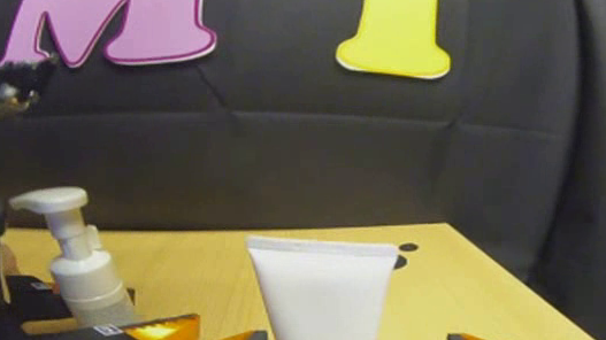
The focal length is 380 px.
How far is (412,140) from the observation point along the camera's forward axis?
0.539m

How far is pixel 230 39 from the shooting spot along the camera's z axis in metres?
0.458

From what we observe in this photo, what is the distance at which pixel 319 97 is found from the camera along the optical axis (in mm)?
498

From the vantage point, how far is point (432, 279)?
386mm

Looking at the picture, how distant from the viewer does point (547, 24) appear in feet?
1.702

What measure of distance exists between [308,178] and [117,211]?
1.034ft

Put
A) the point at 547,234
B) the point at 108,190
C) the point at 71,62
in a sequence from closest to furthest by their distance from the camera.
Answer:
the point at 71,62 < the point at 108,190 < the point at 547,234

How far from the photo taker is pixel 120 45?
0.432 meters

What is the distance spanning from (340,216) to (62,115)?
1.550 ft

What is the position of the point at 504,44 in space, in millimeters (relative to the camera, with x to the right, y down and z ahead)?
(328, -253, 517)

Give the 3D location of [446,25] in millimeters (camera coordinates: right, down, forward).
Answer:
(212, -261, 495)

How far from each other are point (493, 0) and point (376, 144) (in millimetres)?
356

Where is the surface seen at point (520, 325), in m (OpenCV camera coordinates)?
(0.206, 0.169, 0.275)

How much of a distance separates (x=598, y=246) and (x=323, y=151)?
0.589 metres

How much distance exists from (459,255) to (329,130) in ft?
0.891

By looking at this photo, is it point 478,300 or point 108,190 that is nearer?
point 478,300

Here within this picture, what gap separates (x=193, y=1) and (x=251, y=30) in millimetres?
96

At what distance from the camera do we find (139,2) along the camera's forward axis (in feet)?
1.385

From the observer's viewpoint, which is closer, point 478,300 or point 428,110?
point 478,300

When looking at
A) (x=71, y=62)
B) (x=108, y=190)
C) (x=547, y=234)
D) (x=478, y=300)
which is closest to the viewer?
(x=478, y=300)

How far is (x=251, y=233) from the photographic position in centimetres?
54.4

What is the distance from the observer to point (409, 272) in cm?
40.3

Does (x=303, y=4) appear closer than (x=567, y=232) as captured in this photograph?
Yes
